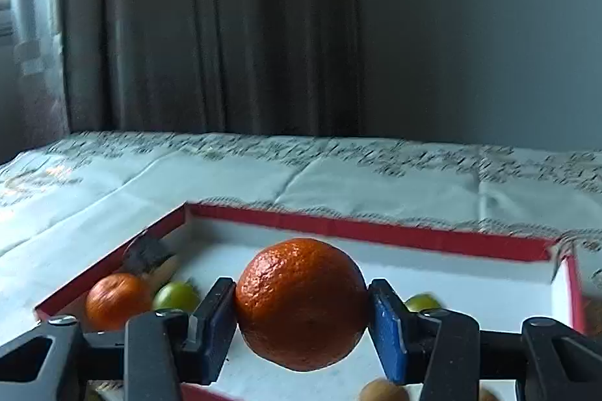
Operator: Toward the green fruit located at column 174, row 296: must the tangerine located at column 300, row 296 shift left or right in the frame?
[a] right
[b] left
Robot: [b] left
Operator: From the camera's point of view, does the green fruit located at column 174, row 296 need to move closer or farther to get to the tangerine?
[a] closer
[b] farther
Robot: [a] closer
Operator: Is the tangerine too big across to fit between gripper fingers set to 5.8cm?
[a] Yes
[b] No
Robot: [b] No
